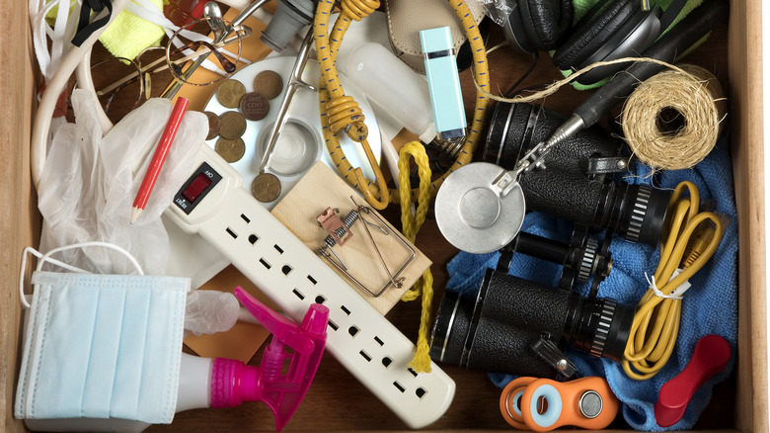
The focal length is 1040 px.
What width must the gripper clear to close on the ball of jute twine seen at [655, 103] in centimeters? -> 7.1 cm.
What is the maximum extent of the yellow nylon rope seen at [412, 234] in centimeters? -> 15.8 cm.
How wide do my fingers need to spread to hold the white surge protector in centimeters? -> 4.2 cm.
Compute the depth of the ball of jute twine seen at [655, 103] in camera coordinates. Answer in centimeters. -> 68.8 cm.
